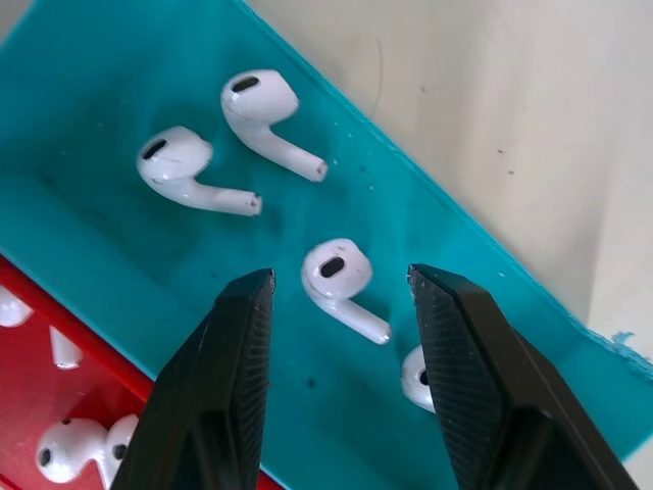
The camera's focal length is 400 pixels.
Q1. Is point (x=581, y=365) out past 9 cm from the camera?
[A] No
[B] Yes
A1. [B] Yes

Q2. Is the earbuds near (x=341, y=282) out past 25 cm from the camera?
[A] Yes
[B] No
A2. [B] No

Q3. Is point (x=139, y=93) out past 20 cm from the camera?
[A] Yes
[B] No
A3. [B] No

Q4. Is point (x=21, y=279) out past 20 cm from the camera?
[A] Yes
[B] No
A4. [B] No

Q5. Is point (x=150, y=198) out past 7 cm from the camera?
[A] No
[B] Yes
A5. [B] Yes

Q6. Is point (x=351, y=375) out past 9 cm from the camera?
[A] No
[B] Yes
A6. [B] Yes

